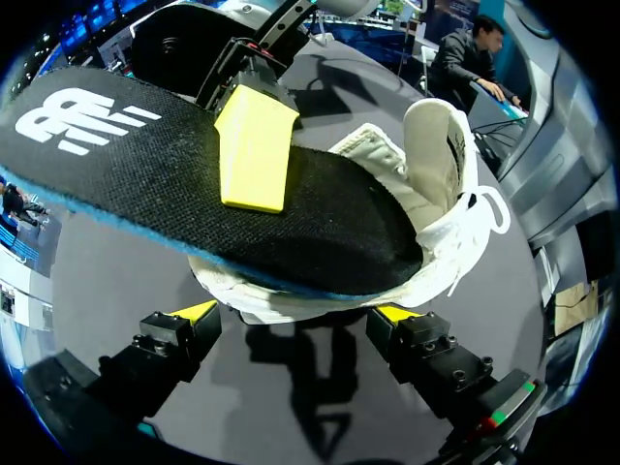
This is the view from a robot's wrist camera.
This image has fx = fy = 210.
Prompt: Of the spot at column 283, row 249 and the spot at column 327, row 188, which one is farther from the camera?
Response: The spot at column 327, row 188

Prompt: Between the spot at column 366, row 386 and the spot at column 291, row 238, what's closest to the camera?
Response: The spot at column 291, row 238

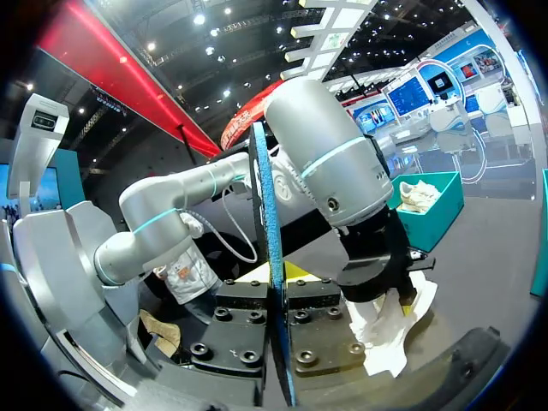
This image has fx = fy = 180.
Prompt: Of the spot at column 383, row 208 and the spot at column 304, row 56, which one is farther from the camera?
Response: The spot at column 304, row 56

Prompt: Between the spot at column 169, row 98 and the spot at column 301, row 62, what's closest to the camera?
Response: The spot at column 169, row 98

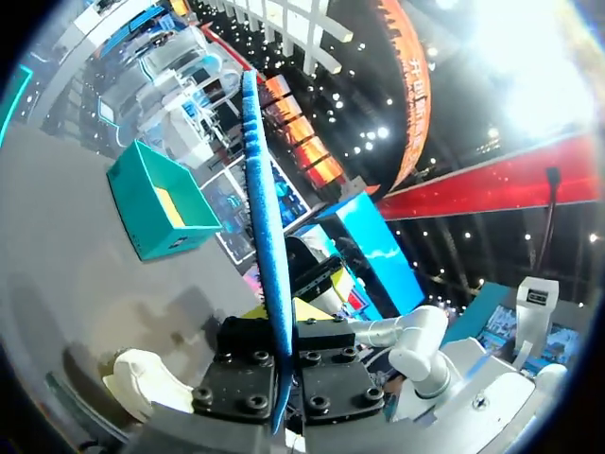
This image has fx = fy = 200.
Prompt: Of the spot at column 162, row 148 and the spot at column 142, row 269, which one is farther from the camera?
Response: The spot at column 162, row 148

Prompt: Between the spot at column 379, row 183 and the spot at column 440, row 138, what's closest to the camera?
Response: The spot at column 440, row 138

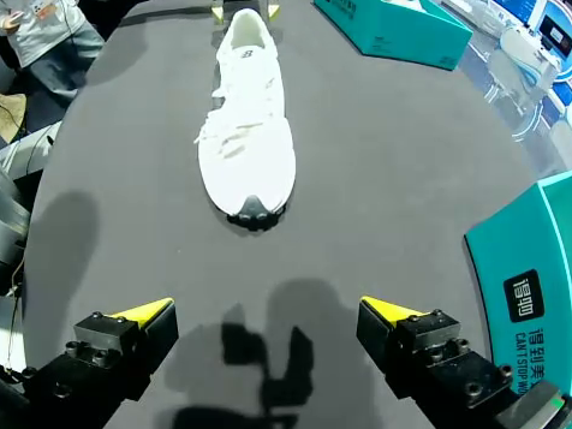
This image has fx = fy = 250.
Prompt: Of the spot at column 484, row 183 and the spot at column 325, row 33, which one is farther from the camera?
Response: The spot at column 325, row 33

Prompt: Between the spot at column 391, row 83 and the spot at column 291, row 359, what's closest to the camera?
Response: The spot at column 291, row 359

